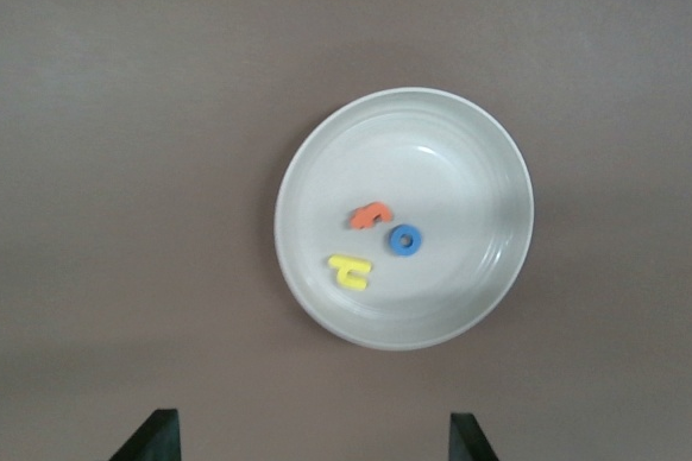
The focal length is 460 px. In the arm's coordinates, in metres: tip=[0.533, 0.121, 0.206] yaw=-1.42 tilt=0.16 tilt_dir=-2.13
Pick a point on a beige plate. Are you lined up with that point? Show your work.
Beige plate: pixel (470, 164)
Where the gripper would land: (300, 279)
Error right in the picture ≈ 0.134 m
Error up in the picture ≈ 0.084 m
Picture right, in the arm's axes = (cos(yaw), sin(yaw)) = (cos(-1.42), sin(-1.42)) = (0.150, -0.989)
Picture up, in the arm's axes = (-sin(yaw), cos(yaw)) = (0.989, 0.150)
Move = error right × picture right + error up × picture up = 0.134 × (0.150, -0.989) + 0.084 × (0.989, 0.150) = (0.103, -0.120) m
Target = tip + move = (0.533, 0.121) + (0.103, -0.120) = (0.636, 0.001) m
Distance to move = √(0.103² + (-0.120)²) = 0.158 m
Lined up (within 0.02 m)? 0.158 ≥ 0.02, so no
